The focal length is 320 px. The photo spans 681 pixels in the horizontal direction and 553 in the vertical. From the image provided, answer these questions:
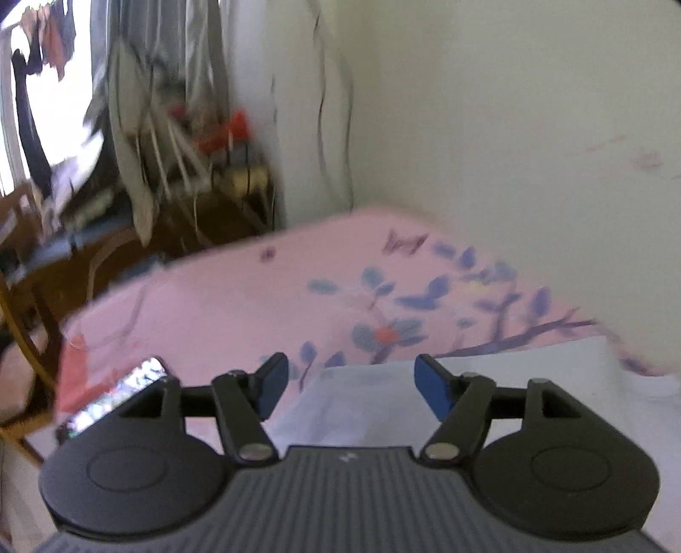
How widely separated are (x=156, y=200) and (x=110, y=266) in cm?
16.6

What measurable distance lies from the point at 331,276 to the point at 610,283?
0.34m

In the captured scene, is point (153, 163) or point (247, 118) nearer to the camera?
point (153, 163)

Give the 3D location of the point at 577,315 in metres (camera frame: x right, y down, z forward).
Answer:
(0.280, 0.037, 0.311)

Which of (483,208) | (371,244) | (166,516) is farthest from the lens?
(371,244)

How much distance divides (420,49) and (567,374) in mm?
459

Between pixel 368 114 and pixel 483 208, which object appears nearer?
pixel 483 208

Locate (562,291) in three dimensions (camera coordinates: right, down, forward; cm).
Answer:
(26.3, 0.7, 32.6)

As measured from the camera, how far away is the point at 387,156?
20.39 inches

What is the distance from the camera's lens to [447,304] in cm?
35.2

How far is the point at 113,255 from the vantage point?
498 mm

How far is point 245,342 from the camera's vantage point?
32.1 centimetres

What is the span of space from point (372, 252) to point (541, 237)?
0.760 ft

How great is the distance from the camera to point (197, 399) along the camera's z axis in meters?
0.08

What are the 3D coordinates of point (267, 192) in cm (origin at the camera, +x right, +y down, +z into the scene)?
(-17.3, -19.8, 63.5)

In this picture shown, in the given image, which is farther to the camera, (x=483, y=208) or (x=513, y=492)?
(x=483, y=208)

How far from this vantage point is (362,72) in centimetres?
47.6

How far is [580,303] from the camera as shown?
1.003 ft

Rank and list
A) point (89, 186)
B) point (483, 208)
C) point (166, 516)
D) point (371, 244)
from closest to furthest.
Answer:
point (166, 516) < point (483, 208) < point (371, 244) < point (89, 186)

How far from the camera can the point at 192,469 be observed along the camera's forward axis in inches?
1.92

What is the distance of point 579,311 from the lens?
1.015ft

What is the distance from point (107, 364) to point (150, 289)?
142mm

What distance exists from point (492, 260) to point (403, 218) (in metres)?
0.18
